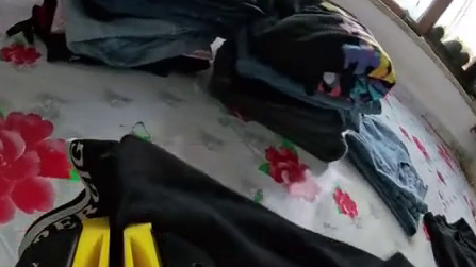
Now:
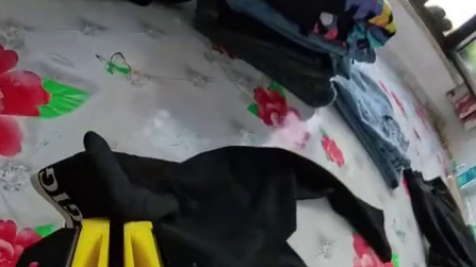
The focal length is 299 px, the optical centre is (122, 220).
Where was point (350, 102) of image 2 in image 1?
[364, 153]
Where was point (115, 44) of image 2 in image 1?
[137, 114]
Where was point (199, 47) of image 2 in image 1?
[214, 112]
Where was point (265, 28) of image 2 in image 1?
[275, 91]
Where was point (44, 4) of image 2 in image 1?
[76, 78]
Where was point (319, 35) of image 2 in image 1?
[324, 94]
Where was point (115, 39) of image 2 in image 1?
[138, 110]
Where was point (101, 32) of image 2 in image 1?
[126, 103]
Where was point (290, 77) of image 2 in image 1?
[301, 134]
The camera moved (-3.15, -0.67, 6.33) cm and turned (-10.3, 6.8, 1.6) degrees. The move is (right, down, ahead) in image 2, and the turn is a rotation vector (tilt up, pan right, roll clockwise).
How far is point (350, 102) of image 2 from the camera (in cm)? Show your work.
Match in image 1: (364, 153)
Lens distortion: too large to triangulate
Depth by eye ≈ 69.2 cm
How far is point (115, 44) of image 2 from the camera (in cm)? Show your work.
Match in image 1: (137, 114)
Lens distortion: too large to triangulate
Depth by eye ≈ 47.9 cm
